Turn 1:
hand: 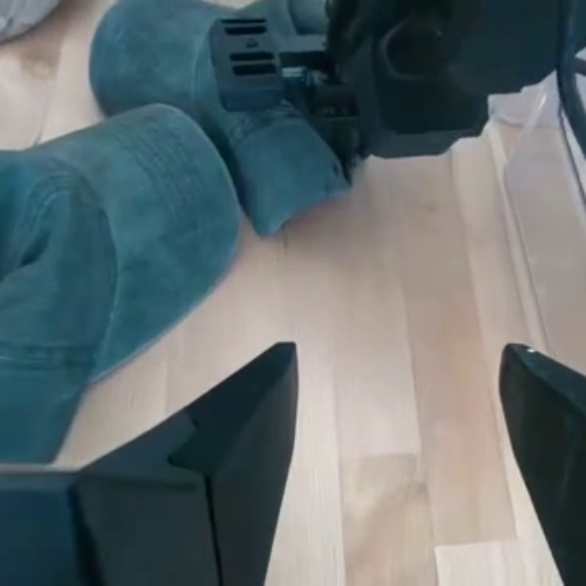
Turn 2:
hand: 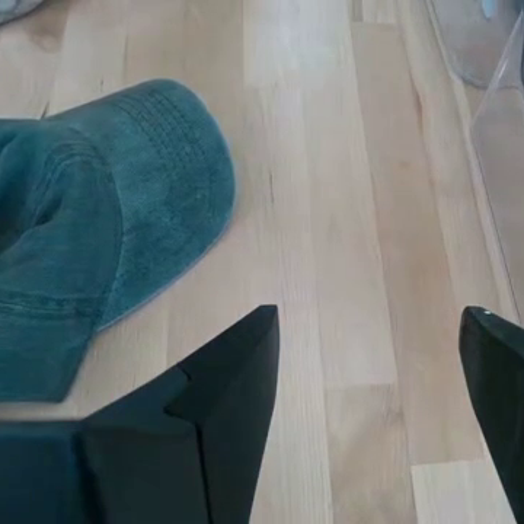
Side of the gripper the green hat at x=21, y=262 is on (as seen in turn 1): left
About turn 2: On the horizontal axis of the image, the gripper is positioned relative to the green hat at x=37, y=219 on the right.
